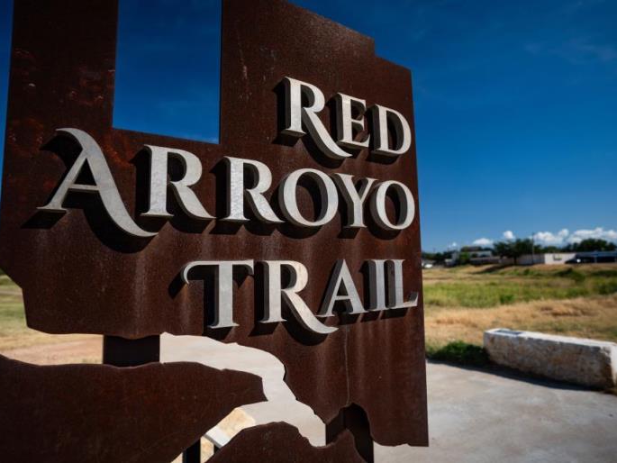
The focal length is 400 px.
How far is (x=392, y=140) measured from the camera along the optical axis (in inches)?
112

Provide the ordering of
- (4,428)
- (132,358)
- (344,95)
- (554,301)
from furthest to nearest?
(554,301) > (344,95) > (132,358) > (4,428)

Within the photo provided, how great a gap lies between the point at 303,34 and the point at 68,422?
92.0 inches

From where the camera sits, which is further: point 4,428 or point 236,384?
point 236,384

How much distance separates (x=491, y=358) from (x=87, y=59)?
971 cm

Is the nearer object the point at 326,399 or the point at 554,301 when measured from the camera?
the point at 326,399

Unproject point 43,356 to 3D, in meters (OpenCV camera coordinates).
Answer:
(-6.83, 3.22, 10.45)

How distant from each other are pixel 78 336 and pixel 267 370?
32.2 feet

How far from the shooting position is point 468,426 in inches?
223

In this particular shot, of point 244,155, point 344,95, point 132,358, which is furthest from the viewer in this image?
point 344,95

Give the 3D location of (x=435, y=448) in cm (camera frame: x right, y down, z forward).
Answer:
(164, 279, 508)

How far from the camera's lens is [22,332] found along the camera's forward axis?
14638 millimetres

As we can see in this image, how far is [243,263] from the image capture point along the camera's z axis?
2011 millimetres

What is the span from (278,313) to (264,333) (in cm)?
13

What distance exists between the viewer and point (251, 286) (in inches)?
81.2

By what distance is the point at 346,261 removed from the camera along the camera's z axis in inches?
96.7

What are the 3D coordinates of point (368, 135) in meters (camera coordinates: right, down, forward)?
(0.41, -0.64, 2.66)

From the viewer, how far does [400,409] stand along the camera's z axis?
2.60 metres

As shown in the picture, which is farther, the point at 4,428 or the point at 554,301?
the point at 554,301

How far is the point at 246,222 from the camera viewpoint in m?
2.08

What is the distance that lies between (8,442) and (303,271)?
1.42 meters

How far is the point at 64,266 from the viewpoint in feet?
5.42

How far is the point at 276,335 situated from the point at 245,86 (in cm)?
137
